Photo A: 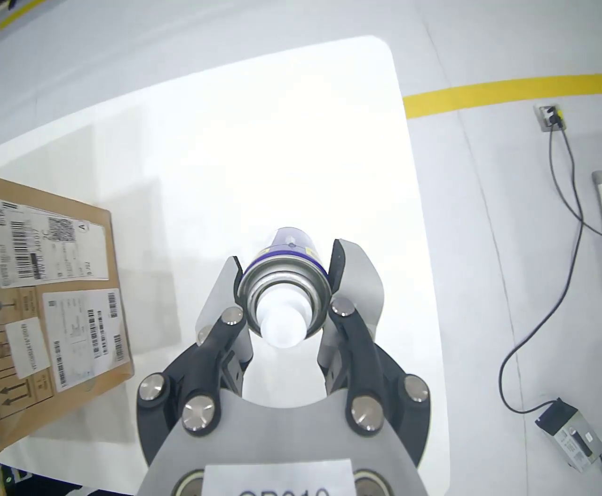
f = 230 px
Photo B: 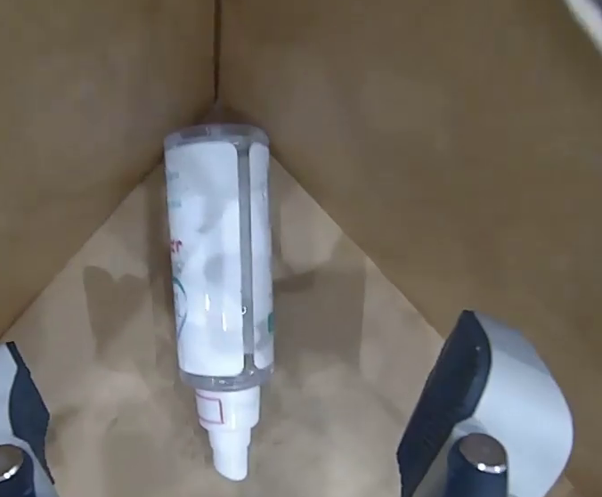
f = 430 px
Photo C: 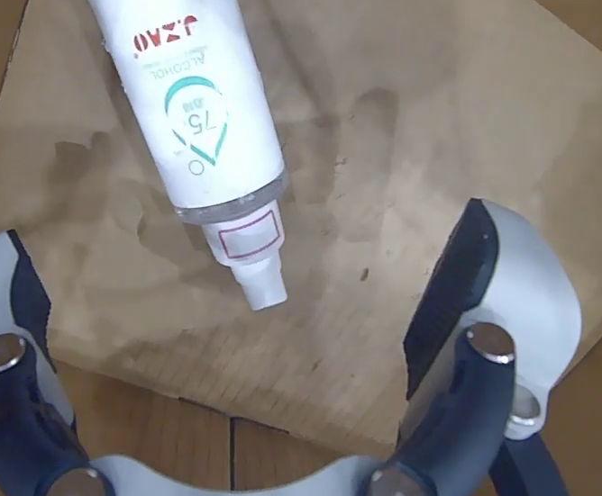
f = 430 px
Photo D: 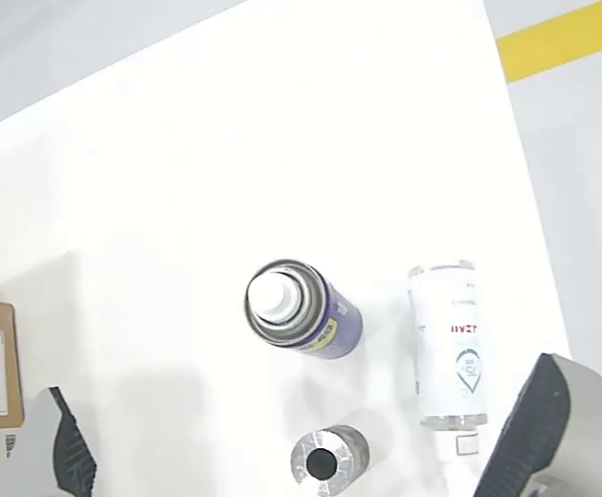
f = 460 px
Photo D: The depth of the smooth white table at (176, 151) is 394 millimeters.
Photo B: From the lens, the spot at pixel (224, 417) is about 164 millimeters away.
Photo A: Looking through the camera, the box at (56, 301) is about 219 millimeters away.
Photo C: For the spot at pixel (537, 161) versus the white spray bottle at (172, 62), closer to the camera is the white spray bottle at (172, 62).
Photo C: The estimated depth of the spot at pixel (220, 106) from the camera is 111 millimeters.
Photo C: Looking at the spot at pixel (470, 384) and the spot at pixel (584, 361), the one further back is the spot at pixel (584, 361).
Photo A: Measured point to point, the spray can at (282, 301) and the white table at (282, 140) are 256 millimeters apart.
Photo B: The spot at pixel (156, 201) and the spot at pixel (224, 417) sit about 96 millimeters from each other.
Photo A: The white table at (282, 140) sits 292 millimeters from the camera.
